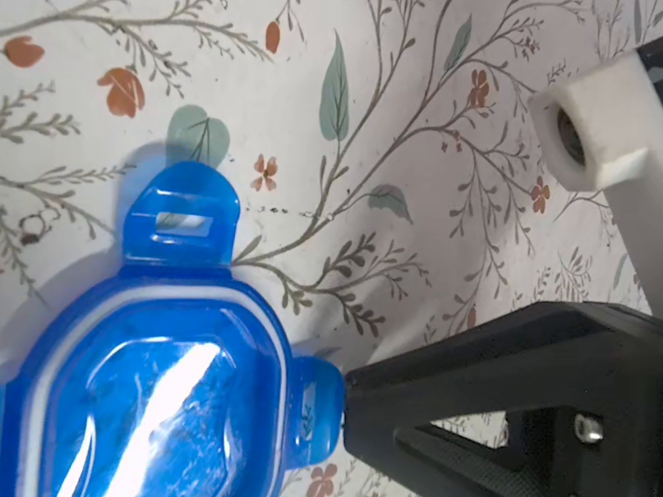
closest to lens, pixel (x=449, y=18) or pixel (x=217, y=151):
pixel (x=217, y=151)
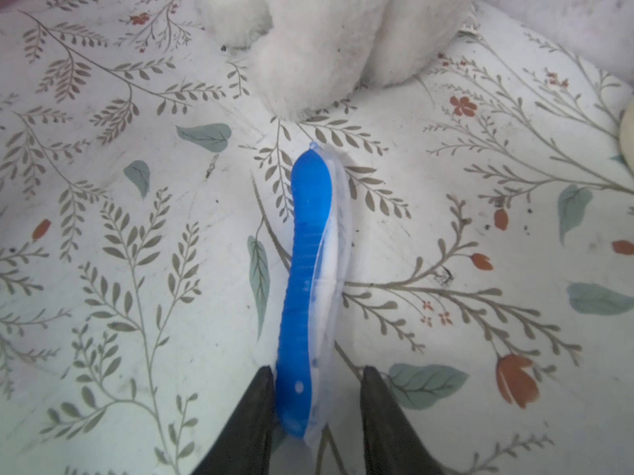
closest to lens, pixel (x=233, y=54) or pixel (x=225, y=320):
pixel (x=225, y=320)
